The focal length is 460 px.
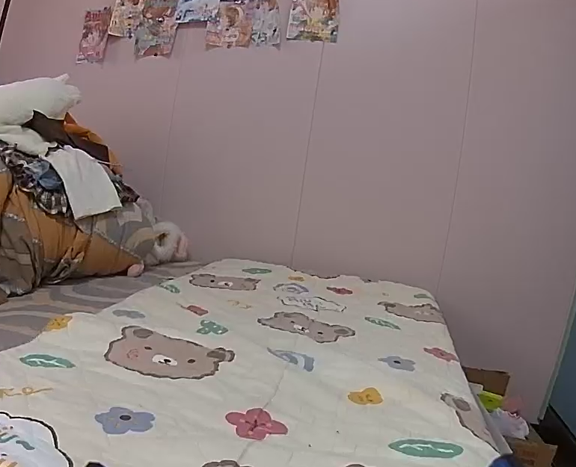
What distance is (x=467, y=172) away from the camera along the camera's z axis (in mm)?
1730

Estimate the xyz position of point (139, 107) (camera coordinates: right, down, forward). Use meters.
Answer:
(-0.655, -0.587, 1.946)

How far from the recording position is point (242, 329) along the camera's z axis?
3.271ft

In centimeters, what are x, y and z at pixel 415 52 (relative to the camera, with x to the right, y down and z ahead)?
(50.1, -76.0, 173.0)

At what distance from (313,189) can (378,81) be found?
0.519 m

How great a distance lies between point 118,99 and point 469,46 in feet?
4.979

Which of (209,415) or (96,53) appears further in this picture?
(96,53)

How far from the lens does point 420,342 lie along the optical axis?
1.052 m

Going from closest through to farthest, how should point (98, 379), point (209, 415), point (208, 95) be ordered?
point (209, 415) < point (98, 379) < point (208, 95)

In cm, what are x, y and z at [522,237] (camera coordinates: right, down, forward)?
(94.6, -2.2, 170.4)

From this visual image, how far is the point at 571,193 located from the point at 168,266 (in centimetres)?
164.6

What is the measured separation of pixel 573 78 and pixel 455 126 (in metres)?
0.603

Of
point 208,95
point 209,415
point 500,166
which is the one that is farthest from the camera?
point 208,95

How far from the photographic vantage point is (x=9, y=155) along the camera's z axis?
1.199m

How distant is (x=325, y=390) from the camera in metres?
0.713

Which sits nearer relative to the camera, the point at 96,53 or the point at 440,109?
the point at 440,109

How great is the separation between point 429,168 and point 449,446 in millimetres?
1368

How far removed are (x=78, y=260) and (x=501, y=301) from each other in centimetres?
159.2

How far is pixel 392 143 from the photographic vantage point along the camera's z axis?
5.834ft

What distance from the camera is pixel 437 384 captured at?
79.5 centimetres

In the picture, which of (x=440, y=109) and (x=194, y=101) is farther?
(x=194, y=101)

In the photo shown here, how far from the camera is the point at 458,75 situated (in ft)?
5.593

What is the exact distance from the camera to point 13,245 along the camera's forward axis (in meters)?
1.136
